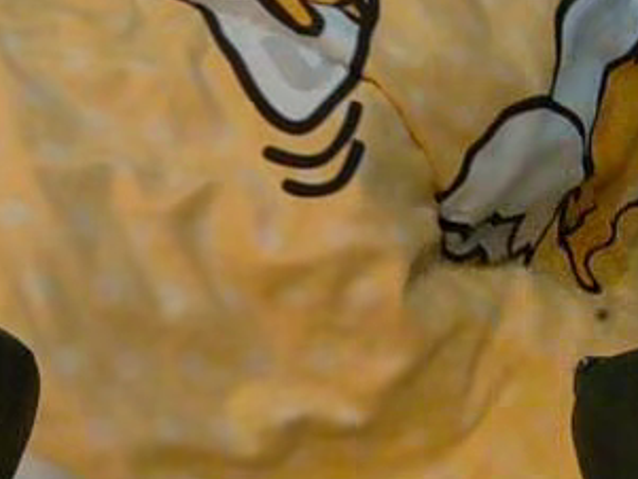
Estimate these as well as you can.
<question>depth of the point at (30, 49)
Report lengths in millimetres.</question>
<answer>340</answer>
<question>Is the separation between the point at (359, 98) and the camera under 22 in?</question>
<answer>yes</answer>
